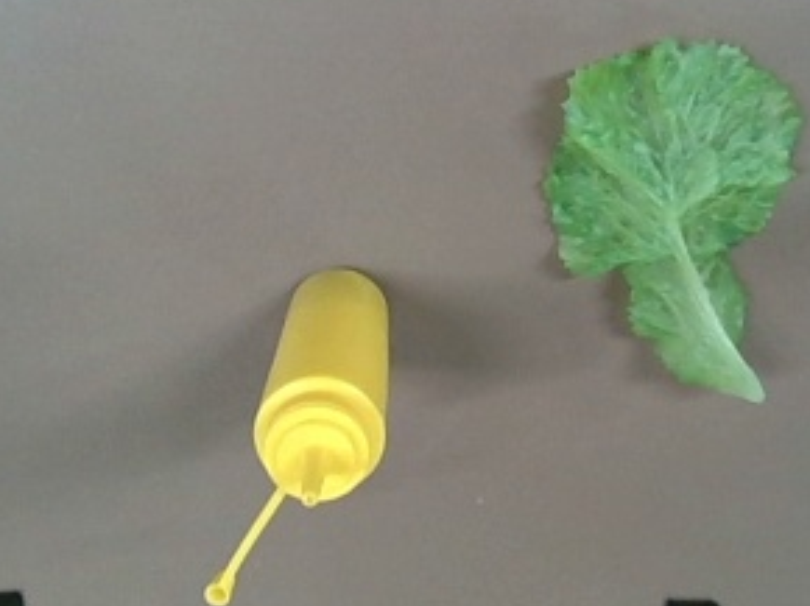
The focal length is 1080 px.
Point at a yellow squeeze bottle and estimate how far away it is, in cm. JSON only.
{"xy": [322, 414], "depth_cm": 38.2}
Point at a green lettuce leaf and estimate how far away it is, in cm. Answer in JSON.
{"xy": [671, 168], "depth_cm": 48.4}
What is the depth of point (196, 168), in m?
0.51
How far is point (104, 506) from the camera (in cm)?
55.6
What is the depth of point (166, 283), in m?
0.52
